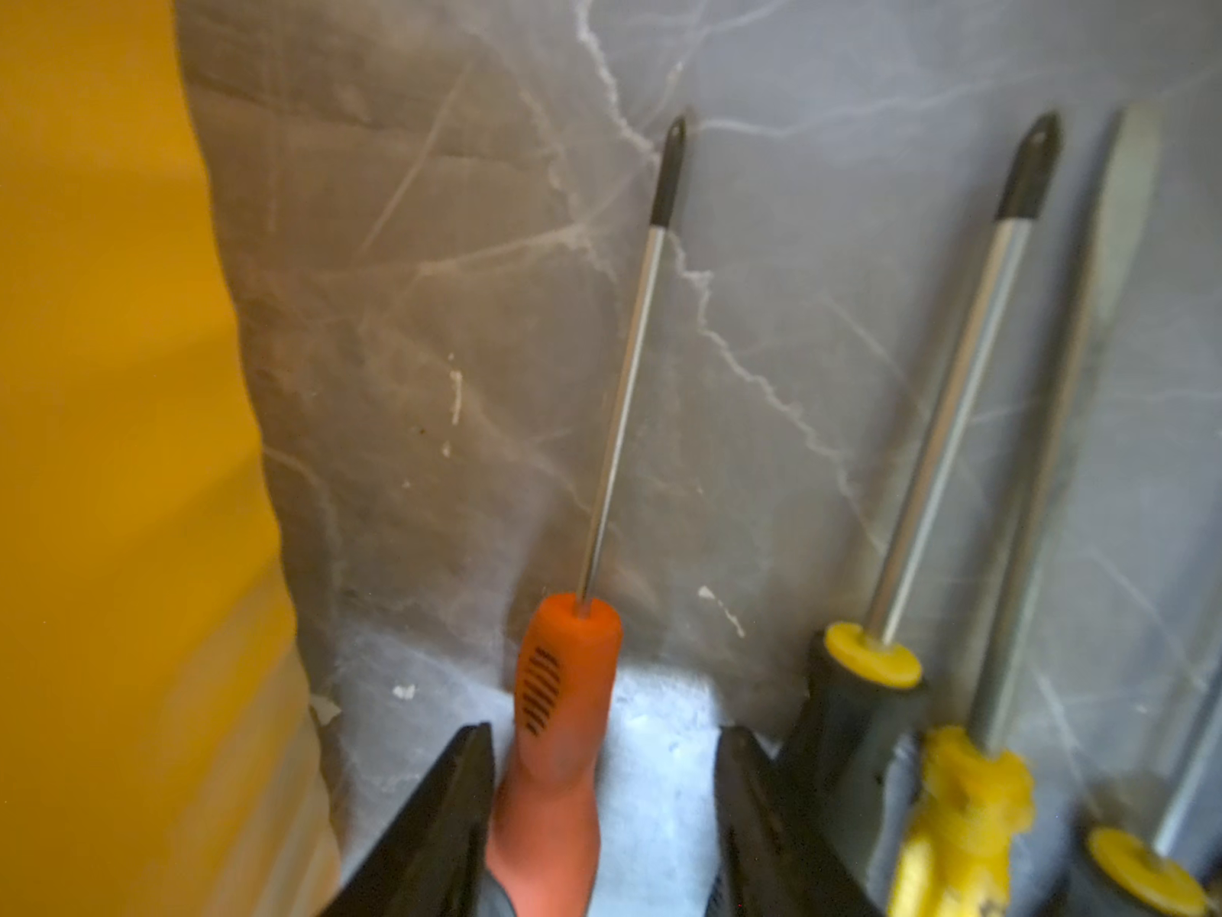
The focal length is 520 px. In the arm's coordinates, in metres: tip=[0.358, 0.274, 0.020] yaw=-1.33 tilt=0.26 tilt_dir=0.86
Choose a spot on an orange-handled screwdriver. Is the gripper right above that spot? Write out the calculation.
Orange-handled screwdriver: pixel (564, 698)
Going straight down, the gripper lands at: (586, 753)
Offset right in the picture ≈ -0.003 m
Offset up in the picture ≈ 0.013 m
Picture right, in the arm's axes = (cos(yaw), sin(yaw)) = (cos(-1.33), sin(-1.33)) = (0.238, -0.971)
Picture up, in the arm's axes = (-sin(yaw), cos(yaw)) = (0.971, 0.238)
Move = offset right × picture right + offset up × picture up = -0.003 × (0.238, -0.971) + 0.013 × (0.971, 0.238) = (0.012, 0.006) m
Target = tip + move = (0.358, 0.274) + (0.012, 0.006) = (0.370, 0.280) m
Distance to move = √(0.012² + 0.006²) = 0.013 m
Lined up (within 0.02 m)? 0.013 < 0.02, so yes
